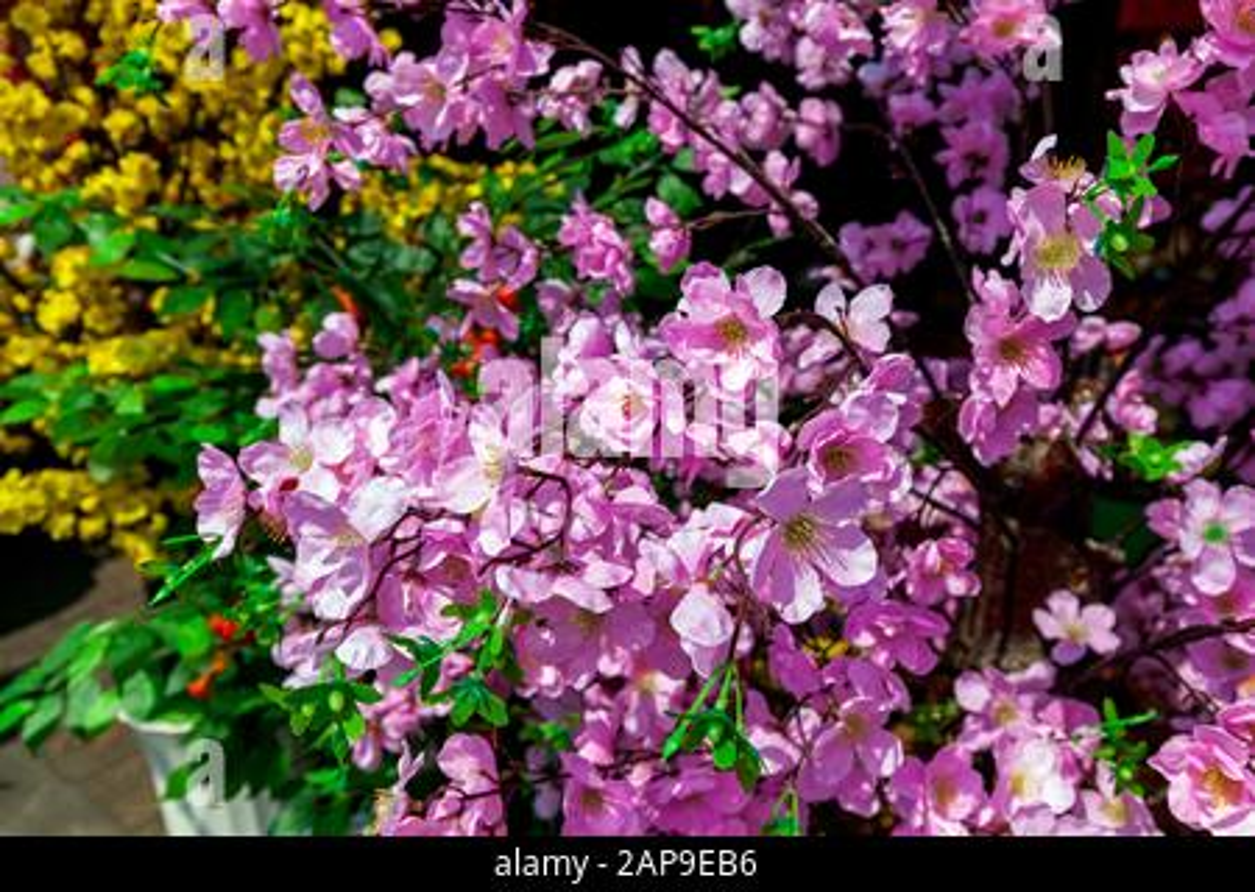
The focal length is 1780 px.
(1) Is the pink artificial flower at (x=810, y=544) farther from the camera than the white planter, or is it the other way around?
Solution: The white planter
(2) Does the pink artificial flower at (x=810, y=544) have a width larger than 2 cm?
Solution: Yes
(3) Compute the norm of the vector from the pink artificial flower at (x=810, y=544) to the white planter at (x=196, y=809).
Solution: 75.7 cm
